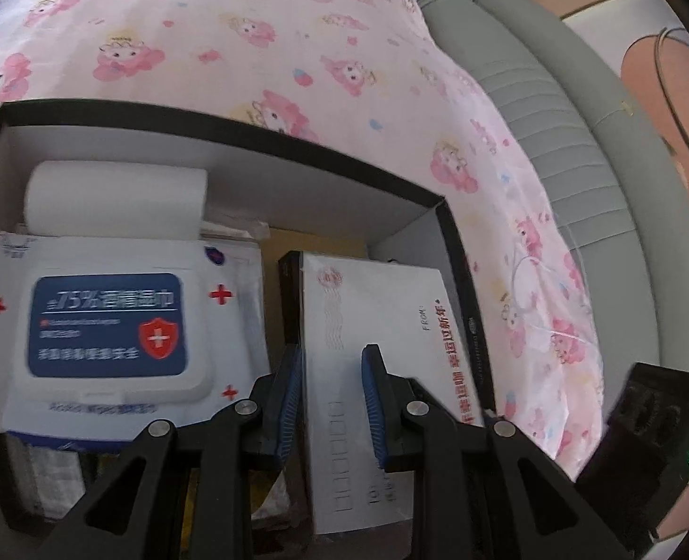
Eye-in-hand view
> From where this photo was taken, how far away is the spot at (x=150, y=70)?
17.7 centimeters
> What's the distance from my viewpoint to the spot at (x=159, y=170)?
11.0 centimeters
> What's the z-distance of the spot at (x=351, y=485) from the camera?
10.0 centimeters
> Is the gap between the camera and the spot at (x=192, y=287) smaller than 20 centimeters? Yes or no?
yes
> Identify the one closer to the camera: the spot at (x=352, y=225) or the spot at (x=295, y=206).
the spot at (x=295, y=206)
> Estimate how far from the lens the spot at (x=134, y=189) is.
10.2 centimeters
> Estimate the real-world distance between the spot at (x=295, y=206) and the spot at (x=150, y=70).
21.9 centimeters
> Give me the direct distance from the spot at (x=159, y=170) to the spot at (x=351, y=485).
16.6 centimeters
